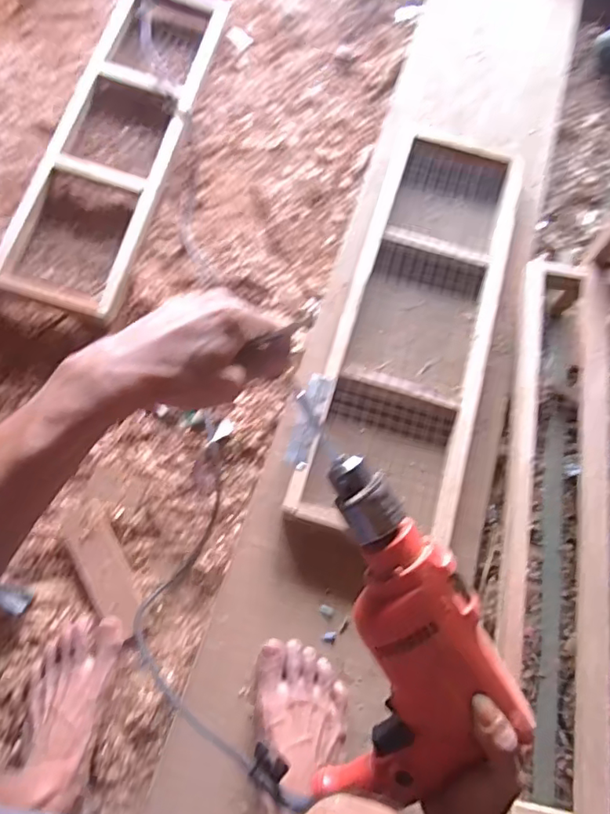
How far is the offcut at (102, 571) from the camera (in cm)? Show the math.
Opposite edges: (72, 517), (126, 638)
Actual size ≈ 15.6 cm
Size in pixels = √((126 - 72)² + (638 - 517)²) = 133 px
Focal length ≈ 550 px
Depth = focal length · actual size / size in pixels = 550 · 15.6 / 133 = 64.5 cm
